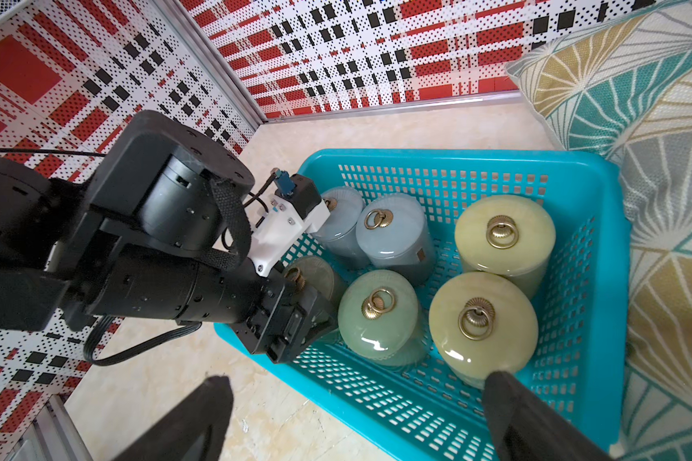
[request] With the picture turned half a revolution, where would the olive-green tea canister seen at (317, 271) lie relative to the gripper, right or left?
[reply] Right
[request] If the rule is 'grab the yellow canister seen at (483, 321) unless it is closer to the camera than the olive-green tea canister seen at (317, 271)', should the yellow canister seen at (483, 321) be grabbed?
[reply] No
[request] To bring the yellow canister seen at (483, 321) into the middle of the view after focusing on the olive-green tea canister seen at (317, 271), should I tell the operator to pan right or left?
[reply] Right
